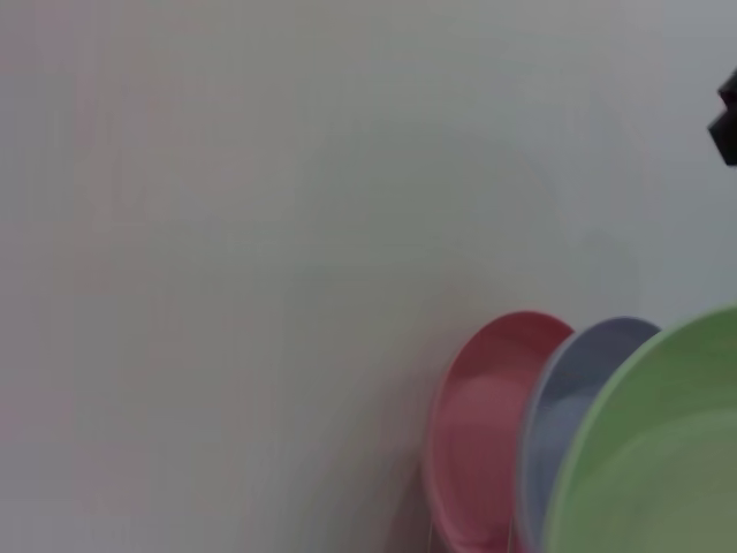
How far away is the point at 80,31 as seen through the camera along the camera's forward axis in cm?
39.2

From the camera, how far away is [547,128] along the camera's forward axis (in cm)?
56.3

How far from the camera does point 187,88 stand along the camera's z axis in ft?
1.378

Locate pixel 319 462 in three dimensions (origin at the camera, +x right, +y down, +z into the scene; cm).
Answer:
(-2.7, 11.9, 45.6)

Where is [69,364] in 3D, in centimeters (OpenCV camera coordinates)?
(-15.8, 4.6, 38.3)

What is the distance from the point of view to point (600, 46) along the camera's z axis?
0.595 meters

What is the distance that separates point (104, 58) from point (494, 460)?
0.365 metres

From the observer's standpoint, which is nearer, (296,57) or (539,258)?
(296,57)

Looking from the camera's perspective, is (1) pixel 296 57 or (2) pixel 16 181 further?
(1) pixel 296 57

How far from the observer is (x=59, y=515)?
1.243 feet

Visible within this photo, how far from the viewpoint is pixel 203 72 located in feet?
1.395

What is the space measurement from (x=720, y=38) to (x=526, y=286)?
0.347 m

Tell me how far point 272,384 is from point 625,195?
1.174 ft

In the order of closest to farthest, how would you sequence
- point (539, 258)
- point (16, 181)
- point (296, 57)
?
1. point (16, 181)
2. point (296, 57)
3. point (539, 258)

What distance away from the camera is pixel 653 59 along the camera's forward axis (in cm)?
63.0

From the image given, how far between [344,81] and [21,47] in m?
0.195

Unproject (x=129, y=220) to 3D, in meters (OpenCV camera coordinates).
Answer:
(-0.131, -0.034, 0.401)

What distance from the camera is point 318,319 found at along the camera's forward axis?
0.456 m

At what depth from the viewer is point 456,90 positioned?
1.701 feet

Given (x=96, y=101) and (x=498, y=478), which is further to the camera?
(x=498, y=478)

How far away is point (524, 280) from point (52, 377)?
34.2 centimetres

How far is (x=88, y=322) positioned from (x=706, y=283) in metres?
0.547

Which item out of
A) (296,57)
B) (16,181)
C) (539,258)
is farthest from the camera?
(539,258)
